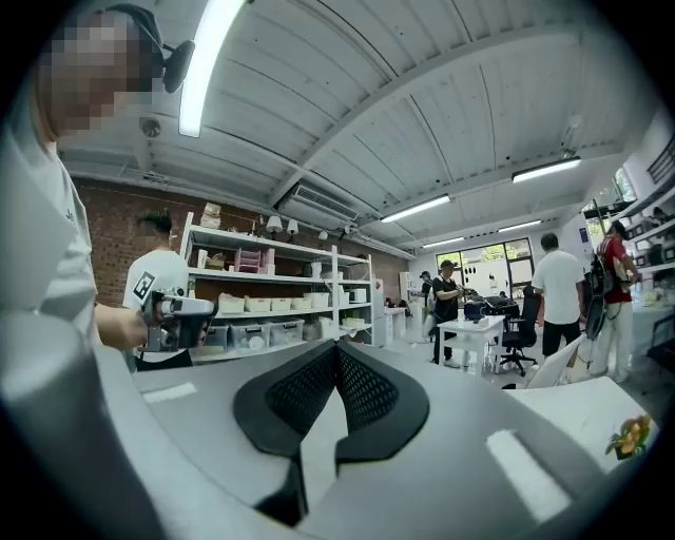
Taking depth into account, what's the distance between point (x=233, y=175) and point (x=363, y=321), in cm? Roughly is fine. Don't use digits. three hundred twenty-two centimetres
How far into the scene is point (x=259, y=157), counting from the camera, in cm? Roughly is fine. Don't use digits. one hundred seventy-two centimetres
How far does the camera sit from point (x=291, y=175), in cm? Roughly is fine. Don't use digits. one hundred ninety-two centimetres
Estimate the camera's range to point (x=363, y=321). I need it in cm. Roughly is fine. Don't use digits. two hundred eighty centimetres
